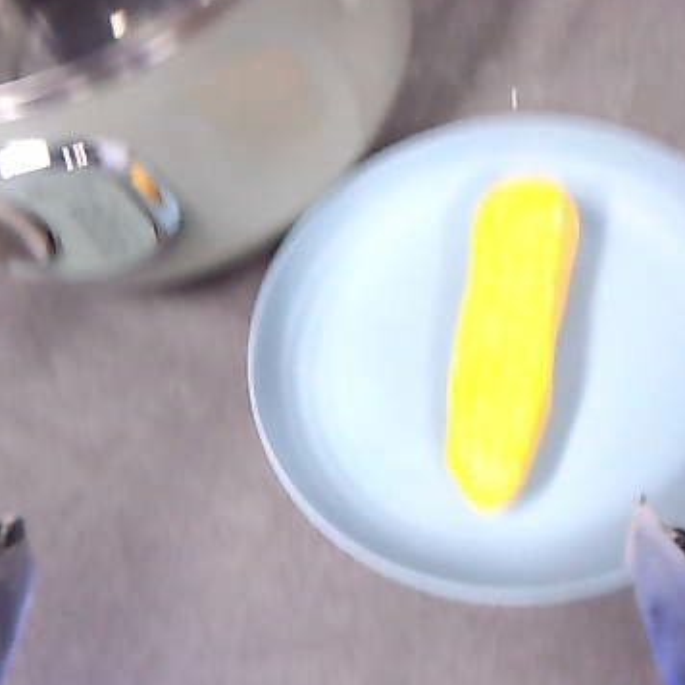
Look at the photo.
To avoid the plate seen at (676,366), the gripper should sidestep left.
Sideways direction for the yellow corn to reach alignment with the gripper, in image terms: left.
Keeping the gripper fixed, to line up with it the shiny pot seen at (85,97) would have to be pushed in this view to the right.
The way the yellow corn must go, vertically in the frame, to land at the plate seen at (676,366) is down.
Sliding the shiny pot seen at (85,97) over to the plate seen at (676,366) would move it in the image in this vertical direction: down.
